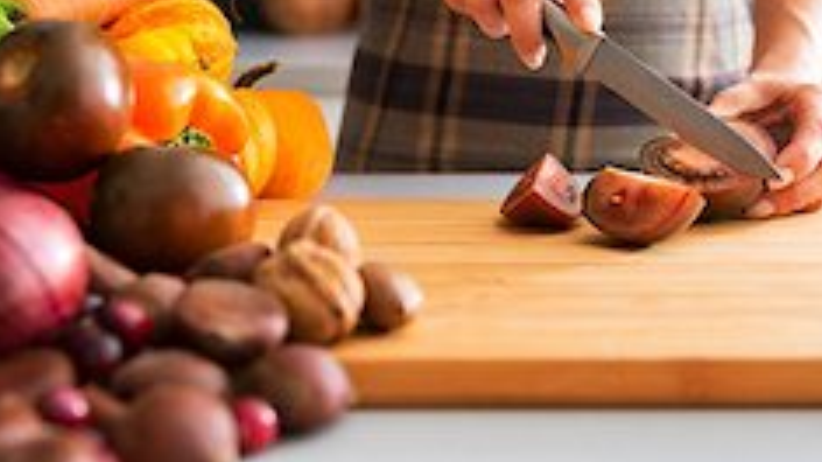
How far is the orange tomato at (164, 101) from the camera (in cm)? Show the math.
Endpoints: (164, 62), (164, 142)
Physical size ≈ 4.2 cm
Size in the image = 142 − 62 = 80 px
Focal length ≈ 1530 px
Distance from the camera = focal length × physical size ÷ size in the image = 1530 × 4.2 ÷ 80 = 80.3 cm
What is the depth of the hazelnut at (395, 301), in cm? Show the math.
Endpoints: (384, 262), (384, 333)
Physical size ≈ 3.0 cm
Size in the image = 333 − 262 = 71 px
Distance from the camera = focal length × physical size ÷ size in the image = 1530 × 3.0 ÷ 71 = 64.6 cm
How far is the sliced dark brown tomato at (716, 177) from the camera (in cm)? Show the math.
Endpoints: (640, 157), (774, 157)
Physical size ≈ 7.9 cm
Size in the image = 774 − 640 = 134 px
Distance from the camera = focal length × physical size ÷ size in the image = 1530 × 7.9 ÷ 134 = 90.2 cm
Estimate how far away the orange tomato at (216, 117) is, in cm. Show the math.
Endpoints: (195, 81), (250, 137)
Physical size ≈ 4.5 cm
Size in the image = √((250 − 195)² + (137 − 81)²) = 78 px
Distance from the camera = focal length × physical size ÷ size in the image = 1530 × 4.5 ÷ 78 = 88.3 cm
